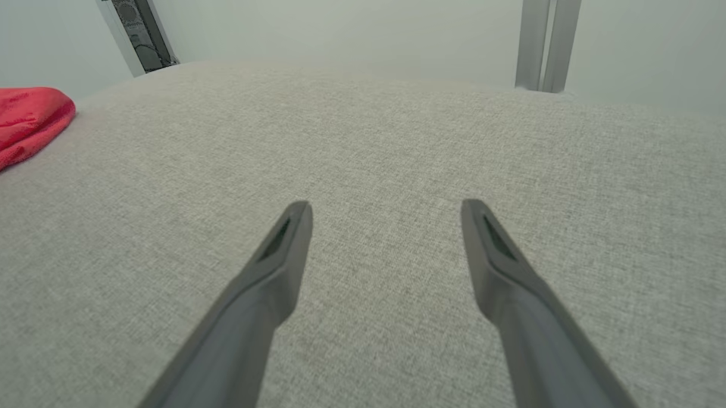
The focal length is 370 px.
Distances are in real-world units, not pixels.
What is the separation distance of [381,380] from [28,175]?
332mm

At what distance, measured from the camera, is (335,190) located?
212mm

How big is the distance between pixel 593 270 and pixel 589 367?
0.102 m

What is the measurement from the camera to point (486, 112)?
27.2 cm

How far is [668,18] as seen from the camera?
0.446 m

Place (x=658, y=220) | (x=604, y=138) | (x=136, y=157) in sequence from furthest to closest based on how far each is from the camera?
(x=136, y=157) → (x=604, y=138) → (x=658, y=220)

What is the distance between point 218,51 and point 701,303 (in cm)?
110.6

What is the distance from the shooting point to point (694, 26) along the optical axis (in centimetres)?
43.5

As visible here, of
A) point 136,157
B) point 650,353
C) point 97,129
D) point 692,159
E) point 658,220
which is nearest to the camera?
point 650,353

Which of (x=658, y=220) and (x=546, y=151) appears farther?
(x=546, y=151)

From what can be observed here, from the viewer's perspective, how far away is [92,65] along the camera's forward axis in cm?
81.1

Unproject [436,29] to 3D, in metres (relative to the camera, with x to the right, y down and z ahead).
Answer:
(0.128, -0.302, 0.626)

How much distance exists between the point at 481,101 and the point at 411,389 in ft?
0.763

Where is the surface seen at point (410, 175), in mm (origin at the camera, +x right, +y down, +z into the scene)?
(27, -17, 214)

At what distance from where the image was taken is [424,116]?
27.3 cm

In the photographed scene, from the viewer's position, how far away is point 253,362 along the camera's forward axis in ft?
0.234

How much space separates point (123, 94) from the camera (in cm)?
43.7

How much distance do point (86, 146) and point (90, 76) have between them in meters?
0.658

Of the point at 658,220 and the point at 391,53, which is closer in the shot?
the point at 658,220

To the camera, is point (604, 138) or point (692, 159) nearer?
point (692, 159)

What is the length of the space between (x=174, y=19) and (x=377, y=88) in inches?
38.34

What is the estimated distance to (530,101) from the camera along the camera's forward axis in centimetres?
28.6

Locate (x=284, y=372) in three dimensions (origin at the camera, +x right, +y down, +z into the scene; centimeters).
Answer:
(-2.8, 6.0, 13.8)
